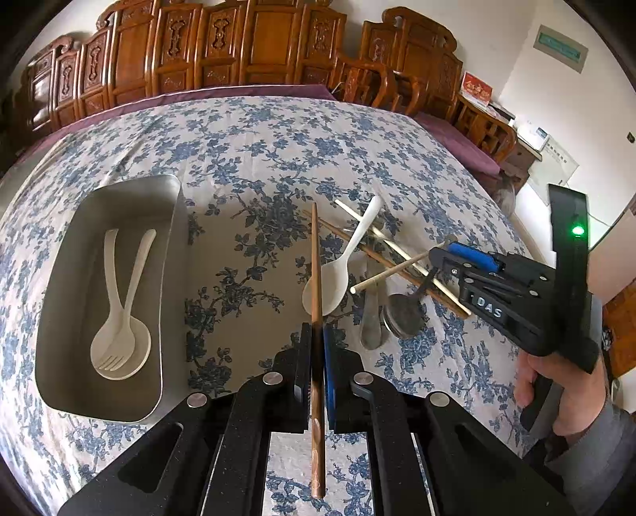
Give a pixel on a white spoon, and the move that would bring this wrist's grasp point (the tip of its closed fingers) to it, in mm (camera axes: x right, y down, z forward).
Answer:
(109,274), offset (-189, -31, 32)

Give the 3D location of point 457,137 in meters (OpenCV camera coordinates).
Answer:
(0.697, -0.662, 0.940)

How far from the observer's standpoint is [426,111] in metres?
1.150

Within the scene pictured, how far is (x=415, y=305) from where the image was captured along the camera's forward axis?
0.218 metres

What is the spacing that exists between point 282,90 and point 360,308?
3.429ft

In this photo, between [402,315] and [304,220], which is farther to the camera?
[304,220]

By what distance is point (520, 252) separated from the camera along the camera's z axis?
13.30 inches

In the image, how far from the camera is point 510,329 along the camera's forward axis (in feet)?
0.387

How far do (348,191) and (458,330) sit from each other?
21.4 cm

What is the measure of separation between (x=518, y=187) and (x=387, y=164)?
1663mm

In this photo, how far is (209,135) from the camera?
0.338 meters

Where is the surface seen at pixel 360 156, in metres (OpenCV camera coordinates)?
(0.071, -0.189, 0.371)

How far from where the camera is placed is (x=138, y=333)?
0.147 meters

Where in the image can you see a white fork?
(133, 278)

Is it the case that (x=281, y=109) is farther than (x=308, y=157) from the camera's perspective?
Yes

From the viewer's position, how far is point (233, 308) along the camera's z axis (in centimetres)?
19.0

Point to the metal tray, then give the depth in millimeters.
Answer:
(173, 238), 160 millimeters

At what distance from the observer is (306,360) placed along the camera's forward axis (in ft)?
0.296

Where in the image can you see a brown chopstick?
(315, 258)

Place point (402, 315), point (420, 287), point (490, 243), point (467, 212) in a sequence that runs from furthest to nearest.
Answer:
point (467, 212) > point (490, 243) > point (420, 287) > point (402, 315)

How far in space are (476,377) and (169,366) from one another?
0.859 ft
